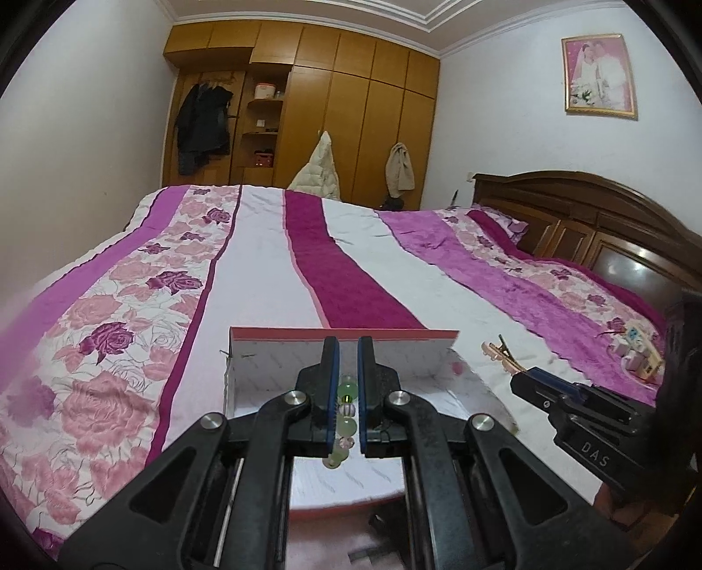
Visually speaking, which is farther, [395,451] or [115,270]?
[115,270]

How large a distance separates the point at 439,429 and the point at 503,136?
2.31 meters

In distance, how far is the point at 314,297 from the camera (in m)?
0.52

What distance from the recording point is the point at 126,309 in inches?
13.00

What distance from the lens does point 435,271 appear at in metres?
0.82

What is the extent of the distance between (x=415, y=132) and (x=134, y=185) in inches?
114.11

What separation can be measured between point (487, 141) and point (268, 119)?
7.305ft

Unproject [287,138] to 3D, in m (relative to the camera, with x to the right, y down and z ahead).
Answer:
(-0.551, -1.323, 2.240)

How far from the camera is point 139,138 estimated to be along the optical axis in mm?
1712

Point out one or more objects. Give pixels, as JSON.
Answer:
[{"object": "open box", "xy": [342, 351]}]

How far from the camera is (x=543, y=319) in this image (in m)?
0.58

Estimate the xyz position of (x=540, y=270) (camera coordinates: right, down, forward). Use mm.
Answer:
(828, -40, 934)

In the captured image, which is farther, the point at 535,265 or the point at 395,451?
the point at 535,265

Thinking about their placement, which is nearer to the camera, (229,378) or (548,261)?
(229,378)

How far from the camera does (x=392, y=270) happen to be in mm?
771

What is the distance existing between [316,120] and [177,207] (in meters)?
1.83

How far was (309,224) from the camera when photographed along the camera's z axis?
107.5 cm

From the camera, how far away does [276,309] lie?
0.46 metres
